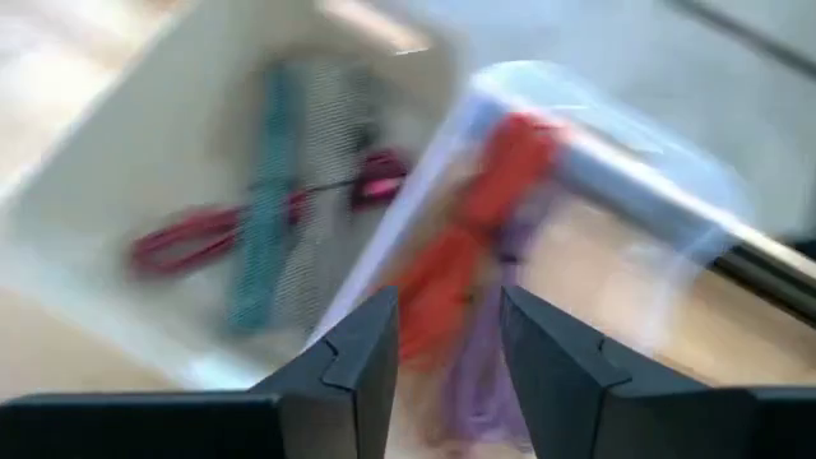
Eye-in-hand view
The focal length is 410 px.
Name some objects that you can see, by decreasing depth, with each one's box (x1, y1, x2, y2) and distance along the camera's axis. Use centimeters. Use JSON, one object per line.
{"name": "gray woven strap", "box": [273, 57, 371, 333], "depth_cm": 26.9}
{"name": "clear plastic container", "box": [312, 61, 748, 353], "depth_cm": 23.3}
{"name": "white plastic bin", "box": [0, 0, 455, 389], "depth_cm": 22.5}
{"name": "teal strap", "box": [228, 66, 296, 330], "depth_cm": 22.5}
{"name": "orange cable bundle", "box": [393, 113, 557, 368], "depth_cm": 22.2}
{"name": "purple cable bundle", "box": [442, 190, 555, 448], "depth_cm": 21.8}

